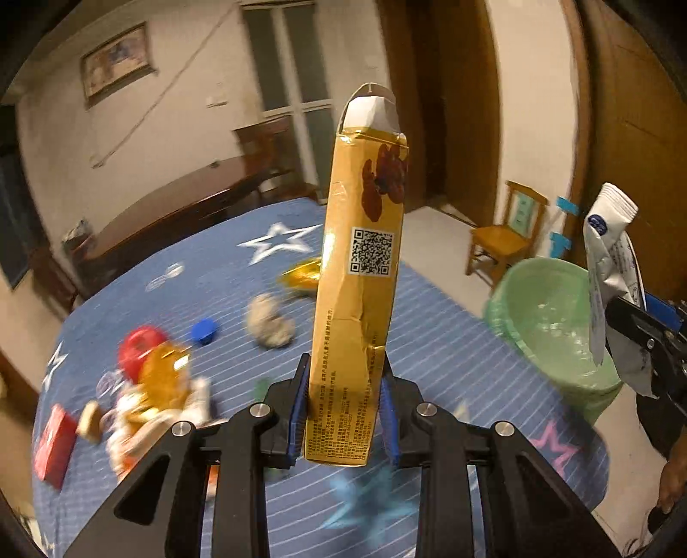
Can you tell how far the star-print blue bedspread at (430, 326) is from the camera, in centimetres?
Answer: Seen from the camera, the star-print blue bedspread at (430, 326) lies at a depth of 28.2 cm.
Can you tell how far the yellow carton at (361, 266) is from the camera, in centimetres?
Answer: Seen from the camera, the yellow carton at (361, 266) lies at a depth of 8.7 cm.
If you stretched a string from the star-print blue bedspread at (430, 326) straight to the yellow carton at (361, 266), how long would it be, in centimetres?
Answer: The distance of the star-print blue bedspread at (430, 326) from the yellow carton at (361, 266) is about 22.0 cm.
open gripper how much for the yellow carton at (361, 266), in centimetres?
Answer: The yellow carton at (361, 266) is roughly 2.6 cm across.
